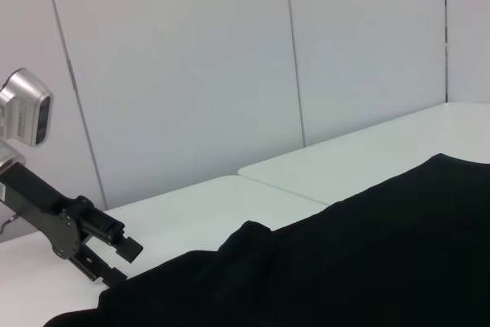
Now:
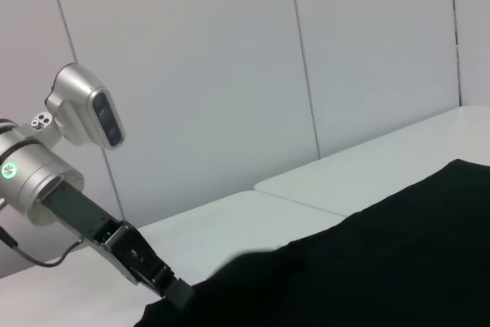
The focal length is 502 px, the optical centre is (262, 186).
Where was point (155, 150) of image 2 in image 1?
[139, 129]
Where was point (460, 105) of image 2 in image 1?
[446, 101]
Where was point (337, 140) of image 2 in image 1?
[322, 129]
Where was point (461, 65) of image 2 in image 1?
[449, 62]
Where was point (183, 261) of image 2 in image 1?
[162, 242]
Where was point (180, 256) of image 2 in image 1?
[159, 237]
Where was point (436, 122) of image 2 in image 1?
[421, 117]
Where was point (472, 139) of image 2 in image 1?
[456, 135]
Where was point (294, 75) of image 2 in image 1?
[282, 61]
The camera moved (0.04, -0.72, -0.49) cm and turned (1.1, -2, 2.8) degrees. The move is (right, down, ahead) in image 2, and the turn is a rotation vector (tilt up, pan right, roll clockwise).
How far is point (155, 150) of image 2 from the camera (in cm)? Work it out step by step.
In image 1: (139, 129)
Lens distortion: small
Without the rotation = (139, 129) rotated by (-1.1, 2, -2.8) degrees = (155, 145)
Disparity in y = 145 - 150 = -5 px, too small to triangulate
Depth: about 83.3 cm
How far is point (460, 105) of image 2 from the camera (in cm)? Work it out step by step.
In image 1: (446, 101)
Lens distortion: small
Without the rotation = (446, 101) rotated by (-1.1, 2, -2.8) degrees = (461, 100)
Disparity in y = 100 - 105 = -5 px, too small to triangulate
Depth: about 118.2 cm
